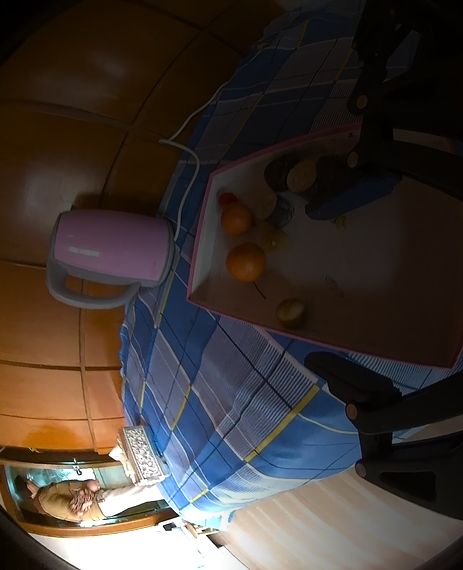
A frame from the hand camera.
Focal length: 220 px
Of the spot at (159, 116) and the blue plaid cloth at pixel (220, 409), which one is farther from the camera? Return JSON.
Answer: {"answer": "spot at (159, 116)"}
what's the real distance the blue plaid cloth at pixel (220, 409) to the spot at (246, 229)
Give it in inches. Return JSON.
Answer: {"answer_in": 9}
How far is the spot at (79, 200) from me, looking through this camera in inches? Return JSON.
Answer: {"answer_in": 15}
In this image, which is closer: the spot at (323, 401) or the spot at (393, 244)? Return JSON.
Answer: {"answer": "spot at (393, 244)"}
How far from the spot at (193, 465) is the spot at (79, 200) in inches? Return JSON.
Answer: {"answer_in": 25}
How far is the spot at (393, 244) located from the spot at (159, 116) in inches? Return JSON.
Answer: {"answer_in": 22}
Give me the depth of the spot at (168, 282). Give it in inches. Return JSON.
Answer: {"answer_in": 16}
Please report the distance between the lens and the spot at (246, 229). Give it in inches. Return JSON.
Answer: {"answer_in": 10}
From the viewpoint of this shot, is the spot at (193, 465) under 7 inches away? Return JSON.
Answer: {"answer": false}
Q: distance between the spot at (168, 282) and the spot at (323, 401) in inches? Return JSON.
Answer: {"answer_in": 13}
